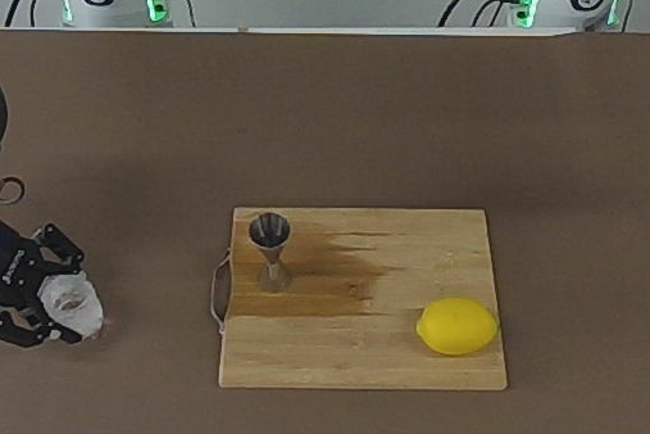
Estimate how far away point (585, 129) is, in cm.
113.6
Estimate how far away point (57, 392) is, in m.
0.90
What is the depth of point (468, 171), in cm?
109.7
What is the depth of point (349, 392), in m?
0.90
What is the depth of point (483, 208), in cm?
104.7
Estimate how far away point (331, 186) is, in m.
1.08
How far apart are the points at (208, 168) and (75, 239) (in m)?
0.20
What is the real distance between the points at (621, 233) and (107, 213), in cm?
68.0
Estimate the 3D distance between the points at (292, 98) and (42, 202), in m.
0.38
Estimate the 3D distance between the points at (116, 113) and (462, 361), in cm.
60.5
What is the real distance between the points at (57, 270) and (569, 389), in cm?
60.0
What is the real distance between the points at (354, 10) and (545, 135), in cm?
101.8
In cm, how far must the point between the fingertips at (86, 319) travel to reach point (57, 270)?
7.3
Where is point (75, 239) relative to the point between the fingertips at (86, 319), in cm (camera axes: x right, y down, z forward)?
-4.8, -8.4, 10.7
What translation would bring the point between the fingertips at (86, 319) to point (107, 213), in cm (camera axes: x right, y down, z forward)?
-1.3, -11.6, 13.1
